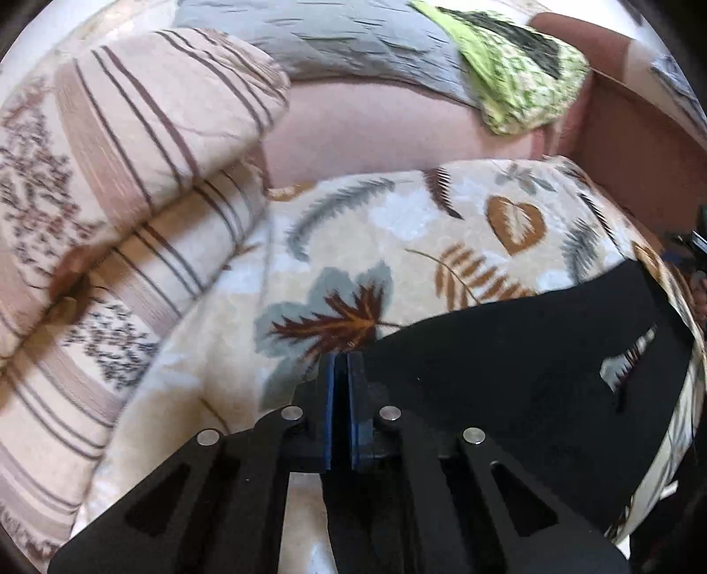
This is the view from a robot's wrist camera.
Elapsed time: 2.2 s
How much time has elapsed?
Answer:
2.2 s
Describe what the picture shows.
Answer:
A dark gripper reaches toward a sofa covered with a leaf-print blanket, with a black cloth lying on it, striped and floral fabric on the left, and grey and green-patterned fabrics at the back.
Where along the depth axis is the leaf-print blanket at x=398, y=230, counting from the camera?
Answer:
~32.2 cm
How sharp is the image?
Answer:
The image is somewhat soft and slightly blurry, though the main shapes and patterns are still clear.
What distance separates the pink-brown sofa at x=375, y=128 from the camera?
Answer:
~42.1 cm
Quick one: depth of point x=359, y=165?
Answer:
~45.6 cm
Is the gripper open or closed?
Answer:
closed, or nearly so
